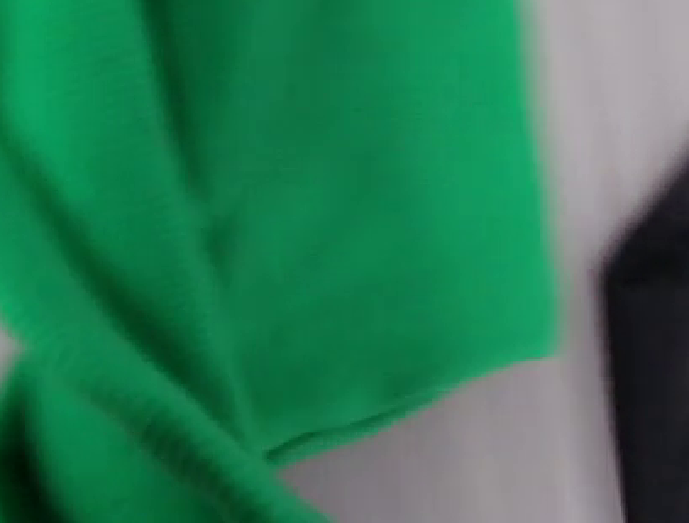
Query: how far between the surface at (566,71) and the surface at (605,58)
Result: 3.7 centimeters
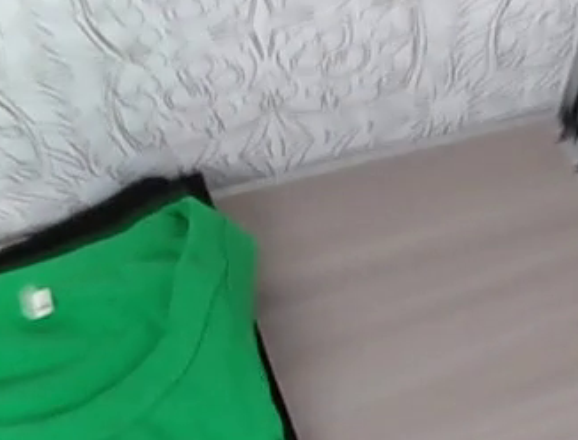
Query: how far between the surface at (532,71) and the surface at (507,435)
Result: 25.6 centimeters
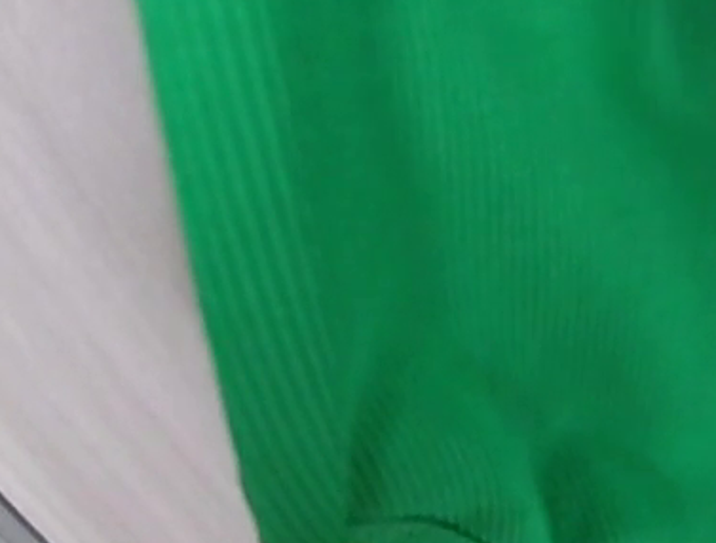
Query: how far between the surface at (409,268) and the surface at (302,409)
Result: 2.6 centimeters
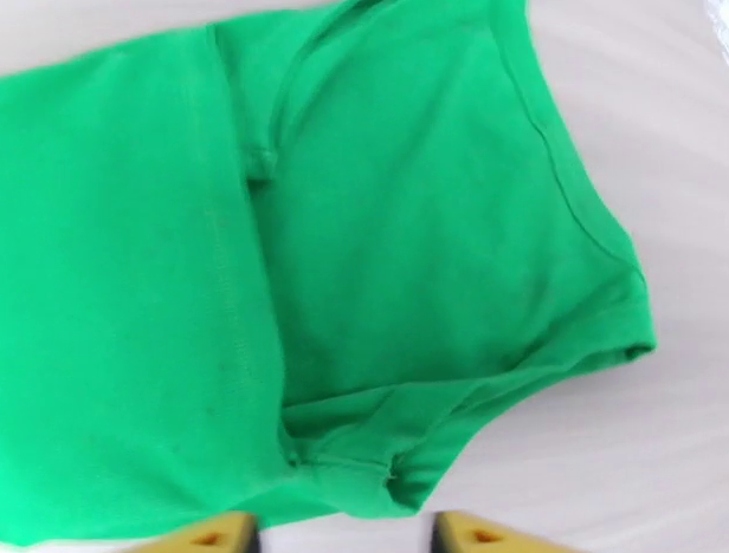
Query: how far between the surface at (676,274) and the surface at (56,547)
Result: 37.2 centimeters
